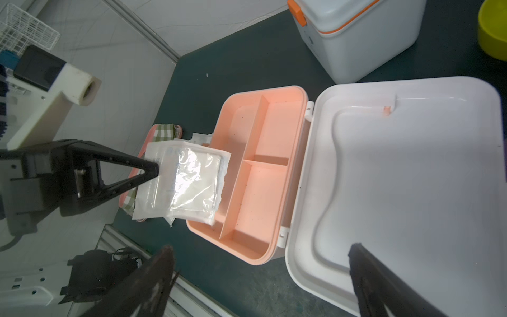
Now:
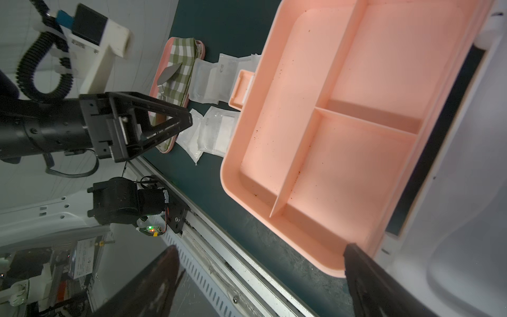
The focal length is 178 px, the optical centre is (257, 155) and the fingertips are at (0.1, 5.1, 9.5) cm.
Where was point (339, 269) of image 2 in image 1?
[259, 258]
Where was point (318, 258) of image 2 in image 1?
[249, 257]
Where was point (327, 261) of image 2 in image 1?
[254, 257]
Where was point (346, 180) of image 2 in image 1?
[266, 202]
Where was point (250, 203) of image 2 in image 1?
[207, 233]
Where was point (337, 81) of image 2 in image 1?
[258, 143]
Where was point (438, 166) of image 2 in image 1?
[301, 180]
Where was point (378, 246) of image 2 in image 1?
[278, 235]
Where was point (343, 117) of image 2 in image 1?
[258, 163]
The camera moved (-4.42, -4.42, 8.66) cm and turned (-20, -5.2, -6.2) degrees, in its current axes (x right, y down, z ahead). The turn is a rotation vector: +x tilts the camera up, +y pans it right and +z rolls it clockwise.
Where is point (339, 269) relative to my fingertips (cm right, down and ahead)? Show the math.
Match in image 1: (259, 258)
Lens distortion: small
Corrected for the turn = (259, 258) rotated by (20, 5.2, 6.2) degrees = (267, 187)
Disparity in y = 187 - 269 = -82 px
Pixels from centre = 187 - 155 = 32 px
Depth = (focal length * move down - pixels from centre * move ahead) / disparity = (178 * (-4.42) - 32 * 8.66) / (-82) = (-786.76 - 277.12) / (-82) = -1063.88 / (-82) = 13.0 cm
Right of the camera ~ 5.9 cm
Down from the camera ~ 7.8 cm
Offset = (right, down, depth) - fingertips = (5.9, 7.8, 13.0) - (0.1, 5.1, 9.5) = (5.8, 2.7, 3.5) cm
Would the fingertips close on that exact spot? no
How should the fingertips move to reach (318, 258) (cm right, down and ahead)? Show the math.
Match in image 1: (249, 257)
Lens distortion: small
Corrected for the turn = (249, 257) rotated by (20, 5.2, 6.2) degrees = (259, 185)
Disparity in y = 185 - 258 = -73 px
Pixels from centre = 185 - 155 = 30 px
Depth = (focal length * move down - pixels from centre * move ahead) / disparity = (178 * (-4.42) - 30 * 8.66) / (-73) = (-786.76 - 259.8) / (-73) = -1046.56 / (-73) = 14.3 cm
Right of the camera ~ 4.9 cm
Down from the camera ~ 7.7 cm
Offset = (right, down, depth) - fingertips = (4.9, 7.7, 14.3) - (0.1, 5.1, 9.5) = (4.8, 2.6, 4.8) cm
Would the fingertips close on that exact spot? no
